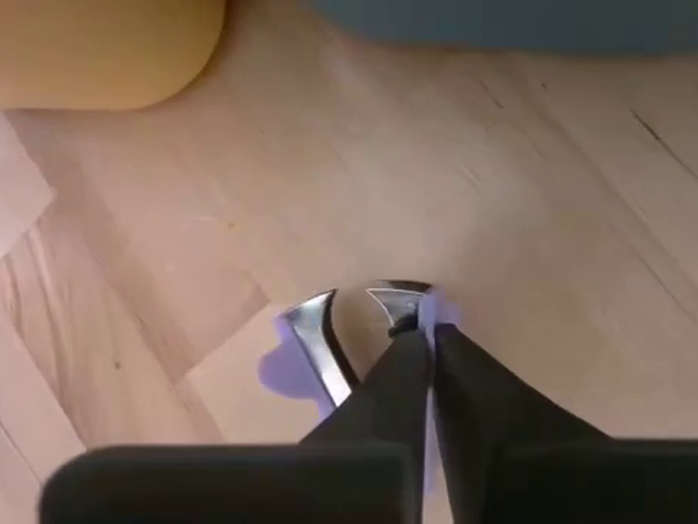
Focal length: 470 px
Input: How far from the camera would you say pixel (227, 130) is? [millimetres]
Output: 143
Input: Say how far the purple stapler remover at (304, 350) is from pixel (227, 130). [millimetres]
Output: 70
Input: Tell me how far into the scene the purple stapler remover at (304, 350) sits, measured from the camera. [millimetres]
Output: 125
